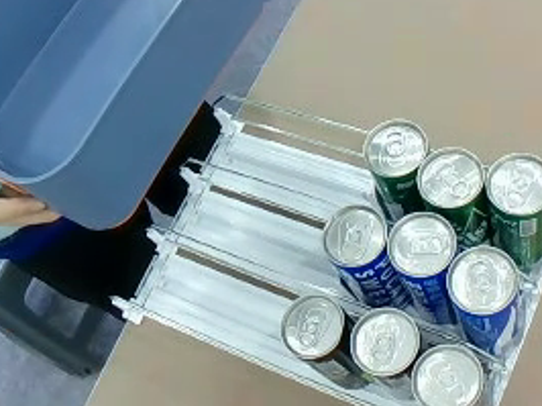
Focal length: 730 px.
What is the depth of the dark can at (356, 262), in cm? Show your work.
Physical span ≈ 3.8 cm
Opposite edges: (338, 268), (386, 253)
Span in pixels = sqrt((386 - 338)^2 + (268 - 253)^2) = 50 px
Depth = focal length * physical span / span in pixels = 730 * 3.8 / 50 = 55.5 cm
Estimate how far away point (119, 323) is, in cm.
176.1
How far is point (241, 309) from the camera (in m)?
0.704
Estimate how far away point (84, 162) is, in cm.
45.6
